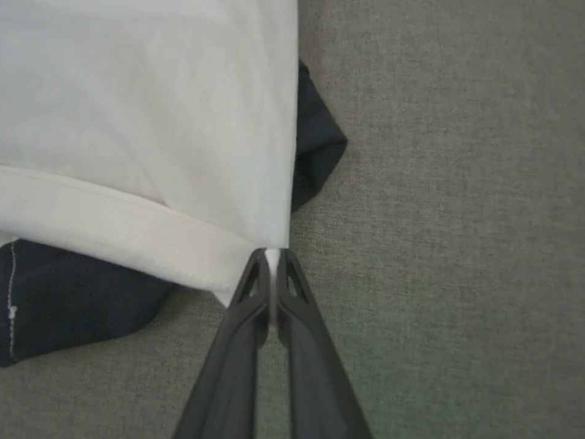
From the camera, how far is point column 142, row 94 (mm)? 145
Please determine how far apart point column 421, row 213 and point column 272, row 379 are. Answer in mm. 95
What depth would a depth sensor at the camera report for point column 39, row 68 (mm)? 151
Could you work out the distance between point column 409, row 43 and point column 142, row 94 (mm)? 139
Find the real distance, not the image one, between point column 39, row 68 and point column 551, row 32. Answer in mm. 278
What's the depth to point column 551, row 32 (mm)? 173
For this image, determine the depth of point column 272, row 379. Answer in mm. 117
